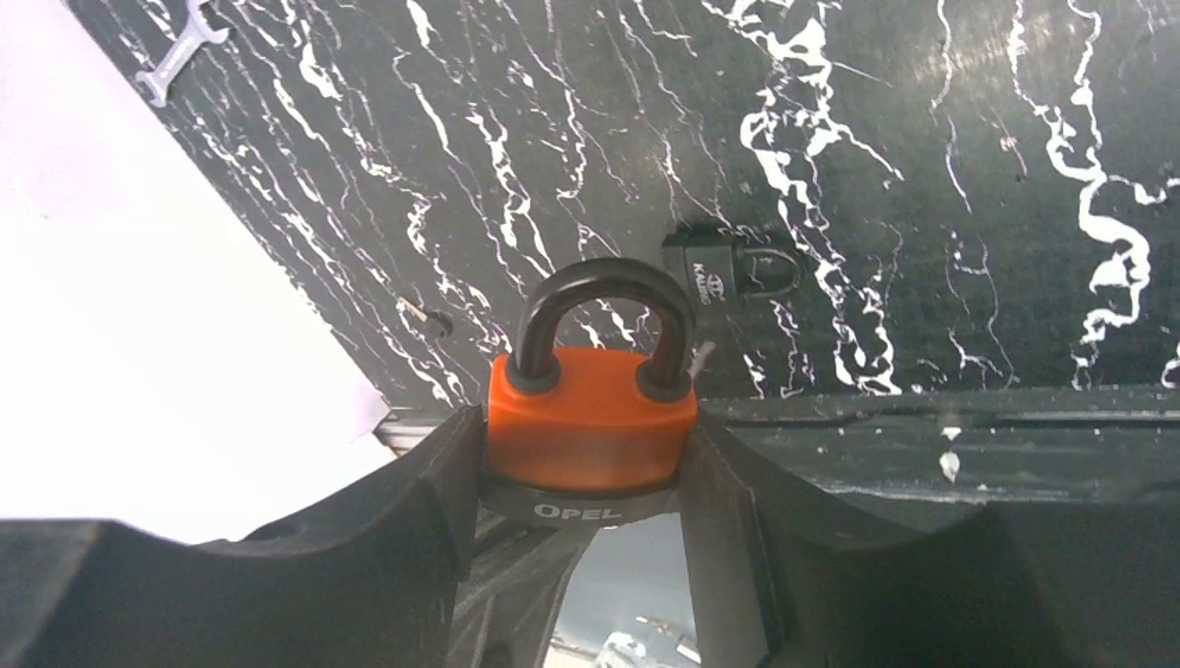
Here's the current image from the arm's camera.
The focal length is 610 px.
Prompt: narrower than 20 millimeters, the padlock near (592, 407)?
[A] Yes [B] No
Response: [B] No

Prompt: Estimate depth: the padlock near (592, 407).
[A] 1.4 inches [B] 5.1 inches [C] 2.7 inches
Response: [B] 5.1 inches

